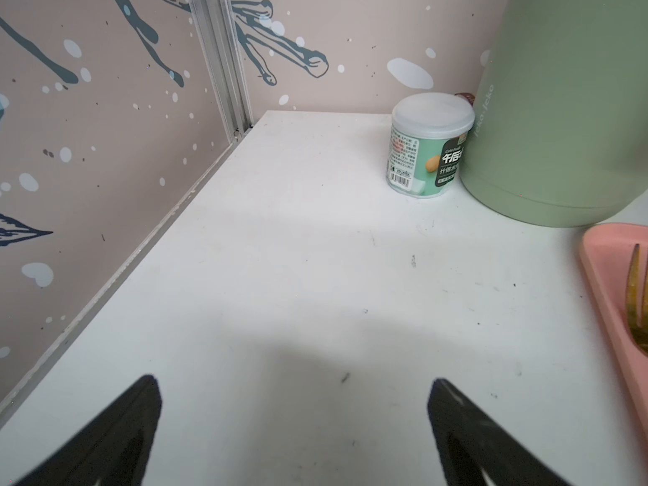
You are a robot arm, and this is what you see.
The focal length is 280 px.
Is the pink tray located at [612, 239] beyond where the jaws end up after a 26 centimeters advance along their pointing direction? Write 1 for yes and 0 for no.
0
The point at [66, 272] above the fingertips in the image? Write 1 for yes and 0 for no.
1.
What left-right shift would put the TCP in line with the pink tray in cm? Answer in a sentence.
Relative to the jaws, the side-to-side position of the pink tray is 23.9 centimeters right.
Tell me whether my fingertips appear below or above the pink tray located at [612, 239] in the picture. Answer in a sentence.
In the picture, the fingertips are below the pink tray located at [612, 239].
